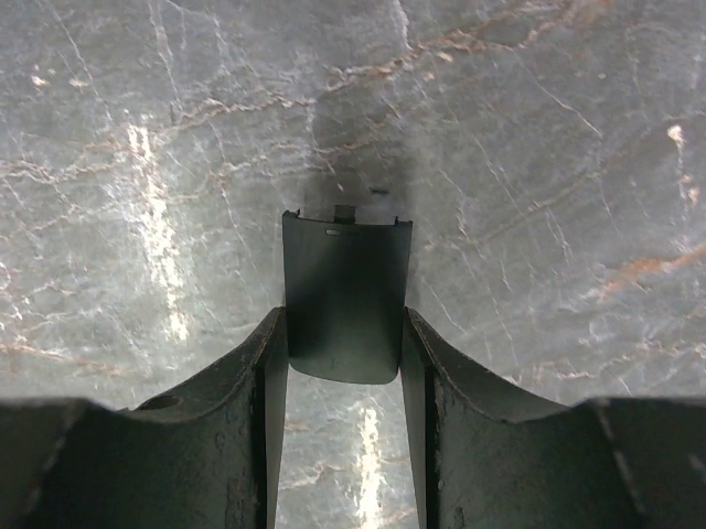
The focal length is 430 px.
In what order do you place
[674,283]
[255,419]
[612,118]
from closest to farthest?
1. [255,419]
2. [612,118]
3. [674,283]

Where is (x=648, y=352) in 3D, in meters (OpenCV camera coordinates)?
(0.125, 0.037, 0.179)

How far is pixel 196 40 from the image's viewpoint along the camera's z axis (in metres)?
0.12

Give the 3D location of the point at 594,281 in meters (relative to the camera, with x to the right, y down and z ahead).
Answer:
(0.093, 0.006, 0.164)

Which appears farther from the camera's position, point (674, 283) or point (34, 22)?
point (674, 283)

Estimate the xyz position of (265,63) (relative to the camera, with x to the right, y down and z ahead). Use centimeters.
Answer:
(-2.5, -6.0, 12.7)

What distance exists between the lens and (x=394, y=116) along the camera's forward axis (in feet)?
0.45

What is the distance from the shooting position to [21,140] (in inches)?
5.08

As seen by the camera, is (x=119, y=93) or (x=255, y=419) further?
(x=119, y=93)

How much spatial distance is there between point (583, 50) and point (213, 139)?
0.391 feet

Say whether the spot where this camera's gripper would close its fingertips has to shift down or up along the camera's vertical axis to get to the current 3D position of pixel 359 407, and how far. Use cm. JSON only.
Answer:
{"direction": "down", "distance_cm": 4.0}

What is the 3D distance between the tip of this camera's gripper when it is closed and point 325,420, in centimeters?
5.4

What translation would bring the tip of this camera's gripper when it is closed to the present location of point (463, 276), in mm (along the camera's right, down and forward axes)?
(44, -14, 9)

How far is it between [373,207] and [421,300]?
4.1cm

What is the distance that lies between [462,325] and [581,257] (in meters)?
0.05

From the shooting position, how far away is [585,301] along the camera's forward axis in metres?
0.17

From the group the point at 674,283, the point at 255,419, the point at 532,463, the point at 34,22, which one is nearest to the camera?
the point at 532,463

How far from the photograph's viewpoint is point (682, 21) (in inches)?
5.26

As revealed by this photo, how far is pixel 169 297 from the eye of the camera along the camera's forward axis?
5.97 inches

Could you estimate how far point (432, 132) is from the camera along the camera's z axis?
0.14 metres

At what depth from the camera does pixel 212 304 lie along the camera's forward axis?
6.06 inches

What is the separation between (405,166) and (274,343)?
7.2cm

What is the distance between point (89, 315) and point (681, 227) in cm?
21.8

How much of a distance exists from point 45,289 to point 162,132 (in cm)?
6.9

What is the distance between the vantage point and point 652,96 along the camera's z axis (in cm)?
14.1

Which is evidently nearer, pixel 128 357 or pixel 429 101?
pixel 429 101

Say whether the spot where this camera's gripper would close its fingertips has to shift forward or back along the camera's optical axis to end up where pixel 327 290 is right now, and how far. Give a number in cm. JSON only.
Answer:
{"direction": "back", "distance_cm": 1.9}
